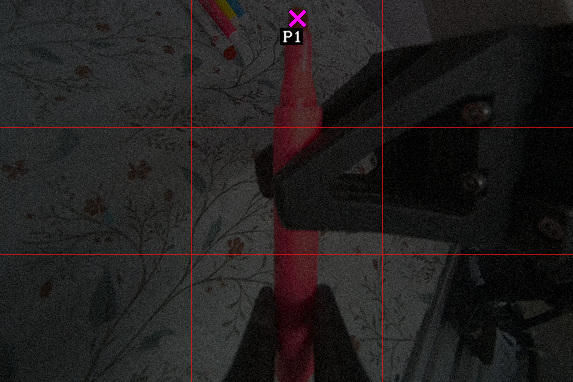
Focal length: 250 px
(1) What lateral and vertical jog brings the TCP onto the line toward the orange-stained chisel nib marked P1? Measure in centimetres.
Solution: About 0.1 centimeters to the right and 8.8 centimeters up.
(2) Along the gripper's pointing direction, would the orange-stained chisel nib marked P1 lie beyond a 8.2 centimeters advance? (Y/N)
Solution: N
